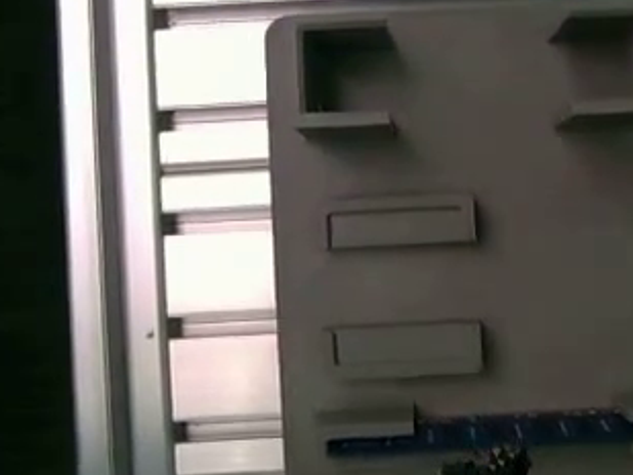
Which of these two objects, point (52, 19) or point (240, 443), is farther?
point (52, 19)

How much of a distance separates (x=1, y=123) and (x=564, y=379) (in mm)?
1024

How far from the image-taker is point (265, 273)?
31.5 cm

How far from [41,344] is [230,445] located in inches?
35.63

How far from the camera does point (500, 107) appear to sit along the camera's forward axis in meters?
0.294

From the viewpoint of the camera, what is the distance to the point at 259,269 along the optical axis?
12.43 inches

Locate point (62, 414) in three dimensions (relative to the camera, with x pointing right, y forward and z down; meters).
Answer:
(-0.336, 1.159, 0.235)

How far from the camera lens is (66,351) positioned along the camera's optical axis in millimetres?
1154

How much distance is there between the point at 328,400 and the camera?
30.8cm

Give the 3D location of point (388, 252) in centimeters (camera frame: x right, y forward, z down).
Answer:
(2.7, 30.3, 0.6)

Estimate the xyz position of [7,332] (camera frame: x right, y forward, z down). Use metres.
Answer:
(-0.412, 1.167, 0.126)

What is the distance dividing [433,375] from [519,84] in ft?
0.366

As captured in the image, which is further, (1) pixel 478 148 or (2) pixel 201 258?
(2) pixel 201 258

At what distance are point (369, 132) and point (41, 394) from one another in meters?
0.985

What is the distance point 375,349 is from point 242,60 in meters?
0.120

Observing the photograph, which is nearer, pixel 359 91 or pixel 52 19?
pixel 359 91

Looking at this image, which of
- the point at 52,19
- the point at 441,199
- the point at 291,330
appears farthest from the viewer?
the point at 52,19

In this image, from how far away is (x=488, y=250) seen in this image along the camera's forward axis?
0.298 meters

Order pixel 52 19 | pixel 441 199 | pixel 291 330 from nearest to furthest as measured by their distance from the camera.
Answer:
pixel 441 199 < pixel 291 330 < pixel 52 19

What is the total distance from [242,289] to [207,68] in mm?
86

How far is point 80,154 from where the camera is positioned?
0.322 m

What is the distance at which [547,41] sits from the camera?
0.291 meters

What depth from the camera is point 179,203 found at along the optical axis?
1.049ft
